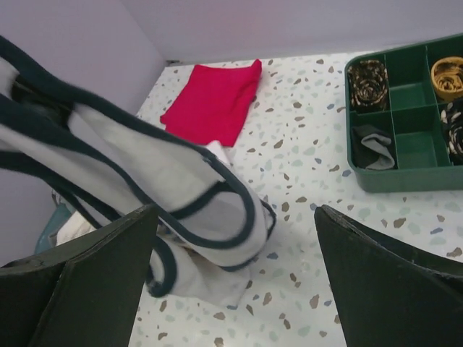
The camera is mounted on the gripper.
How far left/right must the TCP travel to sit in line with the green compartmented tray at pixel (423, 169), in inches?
Looks like 9.4 inches to the right.
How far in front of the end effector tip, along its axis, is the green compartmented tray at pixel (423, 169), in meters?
The green compartmented tray at pixel (423, 169): 0.157 meters.
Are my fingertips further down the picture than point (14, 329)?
No.
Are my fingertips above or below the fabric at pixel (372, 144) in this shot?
The fingertips appear below the fabric at pixel (372, 144) in the shot.
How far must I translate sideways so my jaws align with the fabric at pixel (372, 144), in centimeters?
For the fabric at pixel (372, 144): 20.2 centimeters to the right.
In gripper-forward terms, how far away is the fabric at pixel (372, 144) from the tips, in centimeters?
About 22.7 centimeters, forward only.
